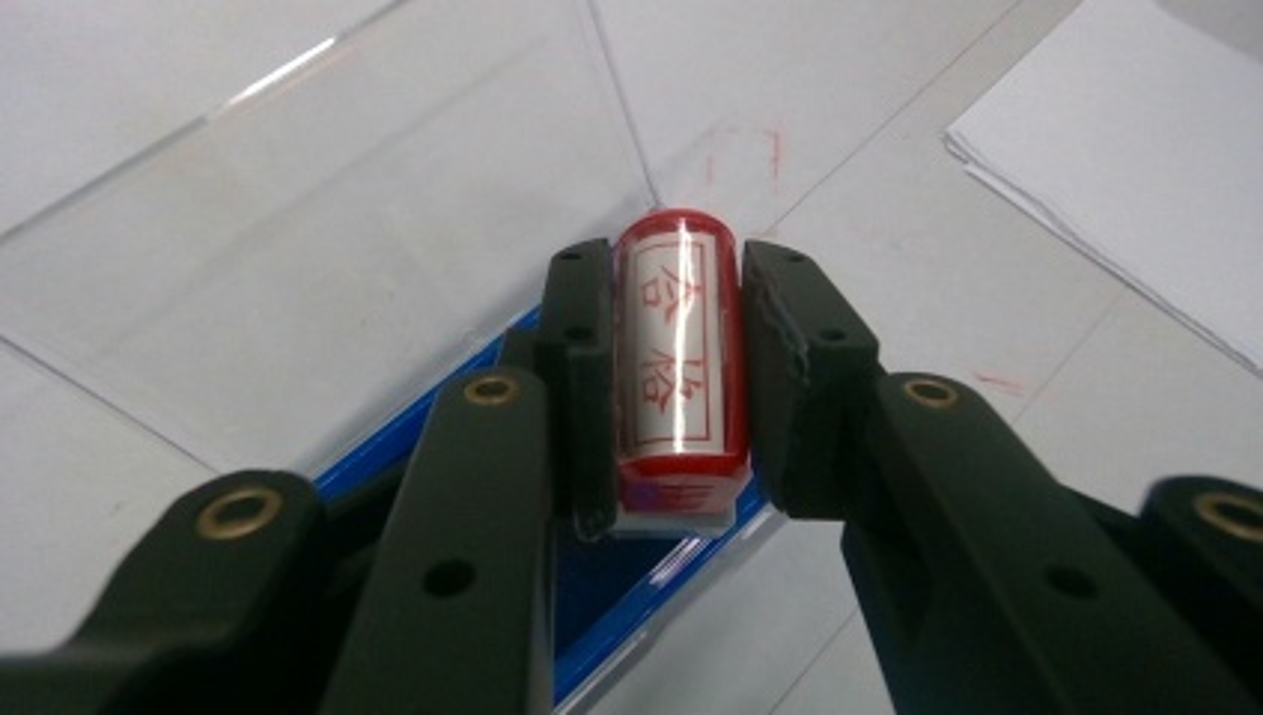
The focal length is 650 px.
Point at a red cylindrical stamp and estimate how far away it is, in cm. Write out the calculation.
Location: (677, 299)
Edge pixels: (682, 210), (682, 510)
Size in the image = 510 - 210 = 300 px
Physical size: about 5.0 cm
Distance = focal length * physical size / size in the image = 650 * 5.0 / 300 = 10.8 cm
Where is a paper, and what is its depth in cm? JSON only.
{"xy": [1112, 135], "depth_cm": 21.9}
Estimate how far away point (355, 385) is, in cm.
19.6
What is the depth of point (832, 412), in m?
0.09
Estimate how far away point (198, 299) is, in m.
0.21
